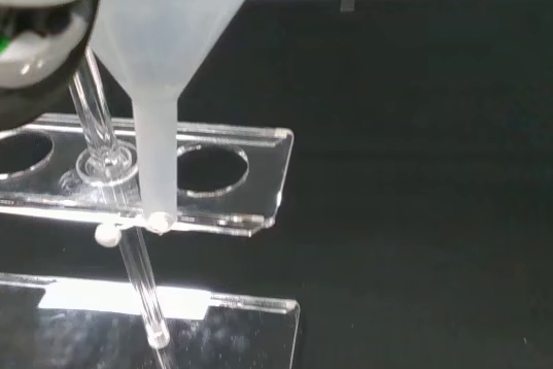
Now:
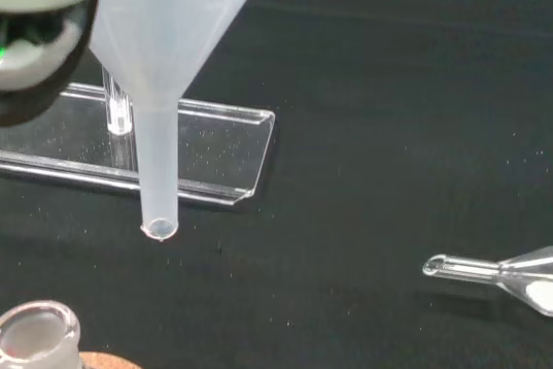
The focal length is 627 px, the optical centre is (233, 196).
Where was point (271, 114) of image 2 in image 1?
[296, 305]
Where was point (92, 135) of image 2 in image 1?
[134, 353]
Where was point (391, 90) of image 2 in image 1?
[410, 255]
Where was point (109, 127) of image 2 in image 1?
[150, 340]
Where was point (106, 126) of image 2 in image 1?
[147, 340]
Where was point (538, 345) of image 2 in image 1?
out of view
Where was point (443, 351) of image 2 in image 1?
out of view
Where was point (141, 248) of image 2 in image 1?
out of view
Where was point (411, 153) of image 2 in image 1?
[431, 342]
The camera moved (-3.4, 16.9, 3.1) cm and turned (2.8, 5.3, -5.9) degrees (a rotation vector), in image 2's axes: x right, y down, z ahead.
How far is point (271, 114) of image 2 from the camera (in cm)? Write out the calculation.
Match in image 1: (296, 305)
Lens distortion: small
With the camera's turn undone = (296, 305) rotated by (-2.8, -5.3, 5.9) degrees = (225, 339)
Shift in y = 339 - 114 = 225 px
Pixels from centre = 339 - 196 = 143 px
Depth = (focal length * move down - pixels from centre * move ahead) / shift = (627 * 16.9 - 143 * 3.1) / 225 = (10596.3 - 443.3) / 225 = 10153 / 225 = 45.1 cm
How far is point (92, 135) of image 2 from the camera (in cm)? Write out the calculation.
Match in image 1: (134, 353)
Lens distortion: small
With the camera's turn undone = (134, 353) rotated by (-2.8, -5.3, 5.9) degrees = (54, 375)
Shift in y = 375 - 135 = 240 px
Pixels from centre = 375 - 196 = 179 px
Depth = (focal length * move down - pixels from centre * move ahead) / shift = (627 * 16.9 - 179 * 3.1) / 240 = (10596.3 - 554.9) / 240 = 10041.4 / 240 = 41.8 cm
